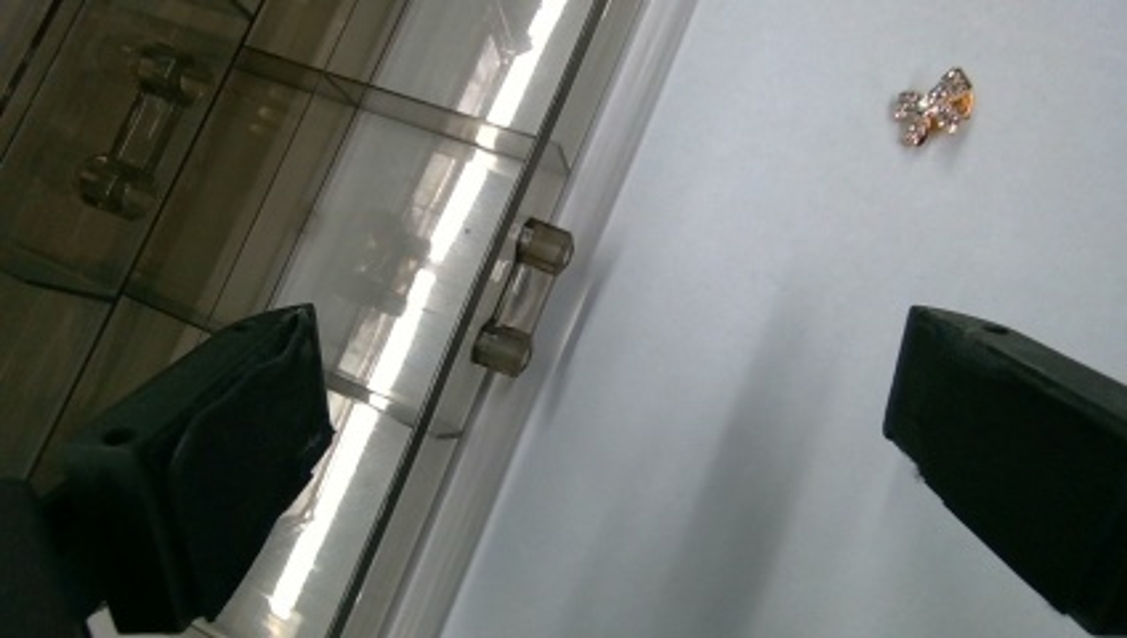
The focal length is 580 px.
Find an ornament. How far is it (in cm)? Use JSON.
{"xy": [934, 107], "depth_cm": 13.2}
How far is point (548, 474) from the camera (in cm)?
14.0
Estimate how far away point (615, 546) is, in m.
0.134
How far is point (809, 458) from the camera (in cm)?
13.0
